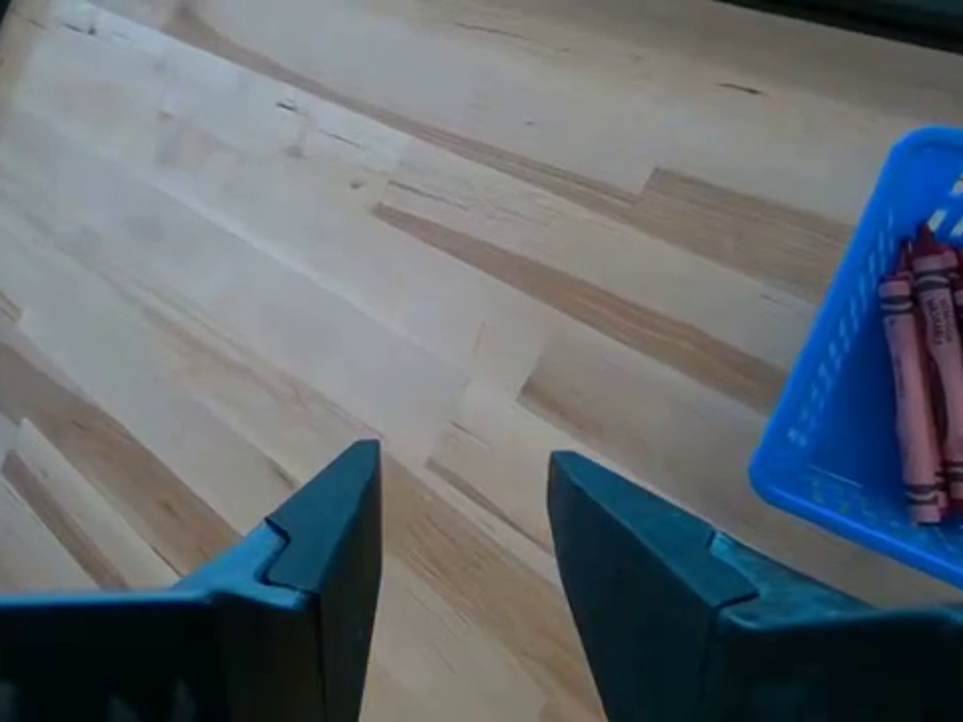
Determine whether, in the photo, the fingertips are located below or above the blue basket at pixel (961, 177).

below

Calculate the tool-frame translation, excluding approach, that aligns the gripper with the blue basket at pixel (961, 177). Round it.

14 cm right / 4 cm up

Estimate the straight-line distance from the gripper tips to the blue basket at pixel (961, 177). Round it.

about 18 cm

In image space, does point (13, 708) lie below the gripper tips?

yes

